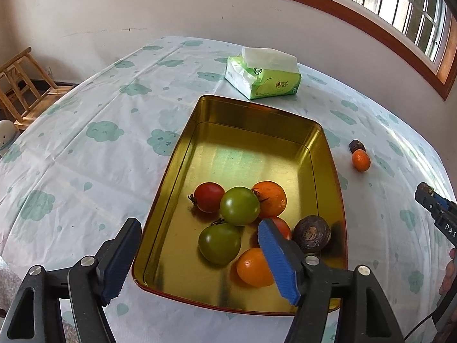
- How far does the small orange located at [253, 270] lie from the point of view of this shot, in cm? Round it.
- 14 centimetres.
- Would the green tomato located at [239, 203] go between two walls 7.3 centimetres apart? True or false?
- True.
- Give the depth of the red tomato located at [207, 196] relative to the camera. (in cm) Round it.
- 19 centimetres.
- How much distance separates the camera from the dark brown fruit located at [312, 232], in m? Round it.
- 0.16 metres.
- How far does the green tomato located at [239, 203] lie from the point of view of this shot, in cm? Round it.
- 16 centimetres.
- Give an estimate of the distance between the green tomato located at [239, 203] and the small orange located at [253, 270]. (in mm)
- 58 millimetres.
